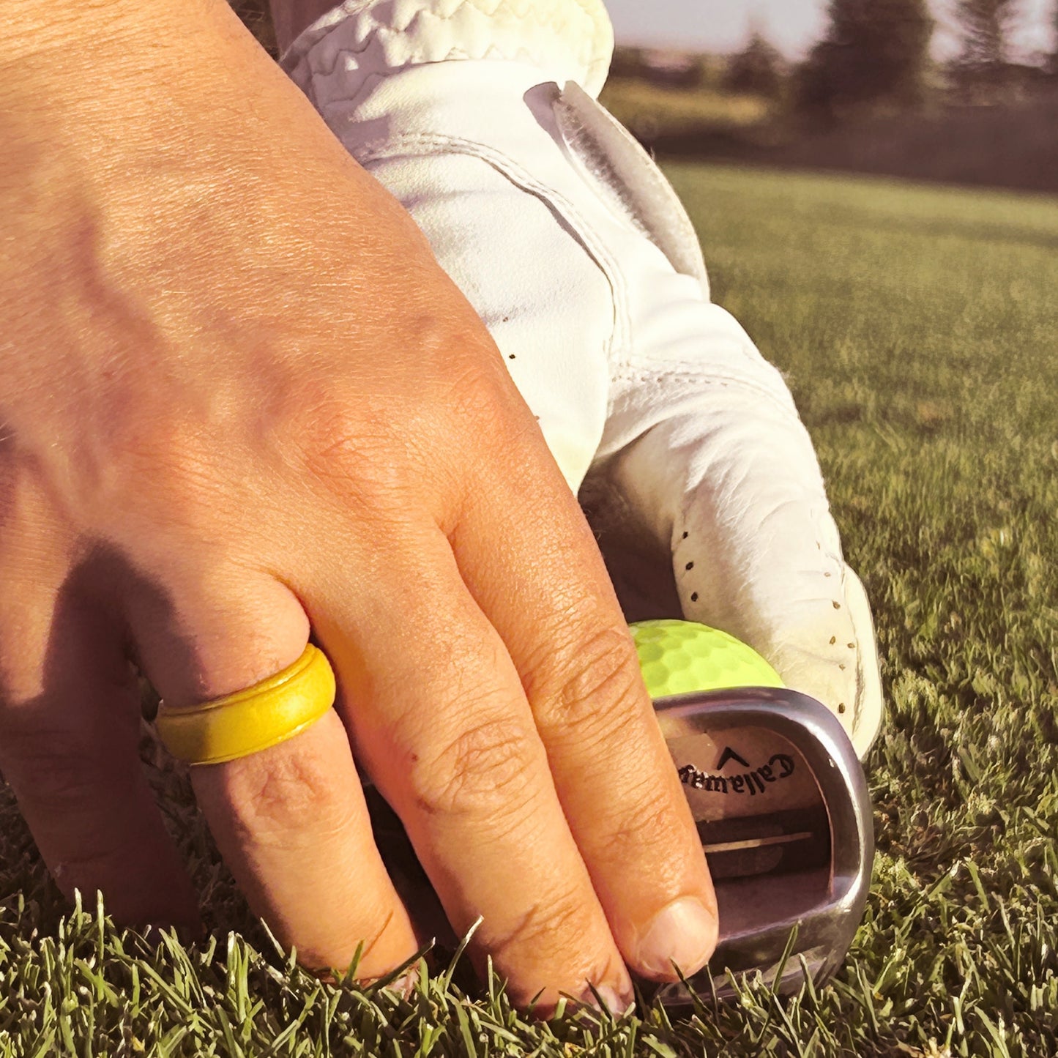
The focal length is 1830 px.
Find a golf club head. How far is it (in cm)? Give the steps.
Position in the image: (772, 831)
Endpoints: (753, 687), (794, 989)
Span in the image = √((794 - 753)² + (989 - 687)²) = 305 px
Physical span ≈ 4.4 cm
Depth = focal length × physical span / span in the image = 1830 × 4.4 / 305 = 26.4 cm
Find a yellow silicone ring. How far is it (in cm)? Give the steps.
Position in the image: (250, 713)
Endpoints: (165, 747), (332, 682)
Span in the image = √((332 - 165)² + (747 - 682)²) = 179 px
Physical span ≈ 2.4 cm
Depth = focal length × physical span / span in the image = 1830 × 2.4 / 179 = 24.5 cm
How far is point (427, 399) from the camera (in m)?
0.254
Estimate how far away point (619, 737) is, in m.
0.258
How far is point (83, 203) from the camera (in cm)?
25.6
